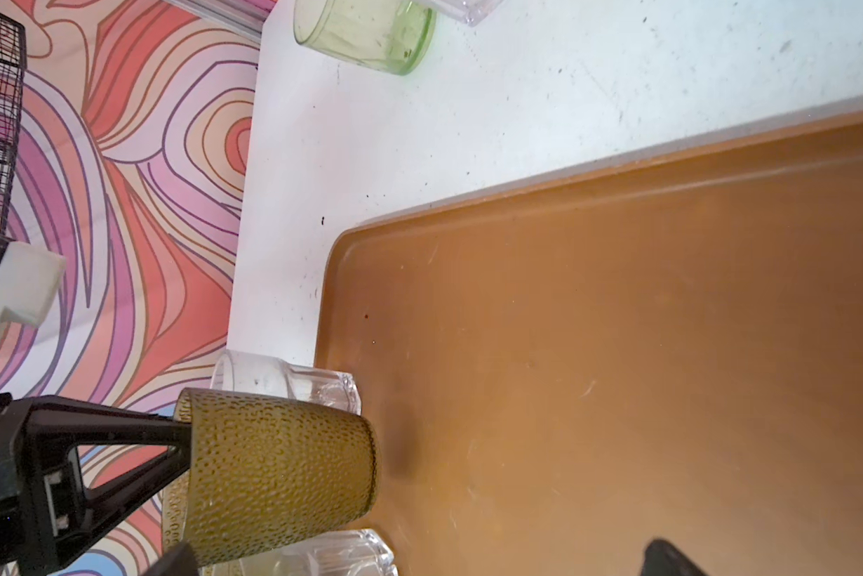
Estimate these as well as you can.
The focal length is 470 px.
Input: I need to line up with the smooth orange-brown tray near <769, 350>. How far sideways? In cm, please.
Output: right: 11.0
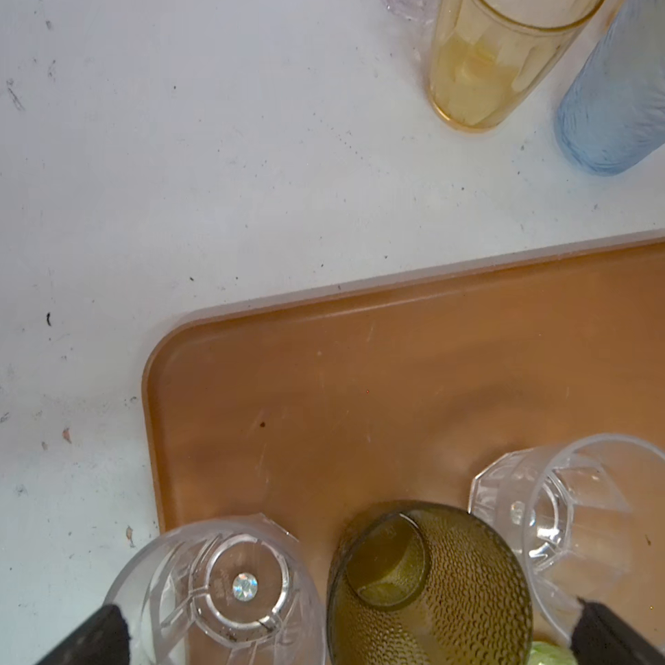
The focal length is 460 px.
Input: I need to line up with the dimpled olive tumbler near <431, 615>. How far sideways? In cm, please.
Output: right: 4.3
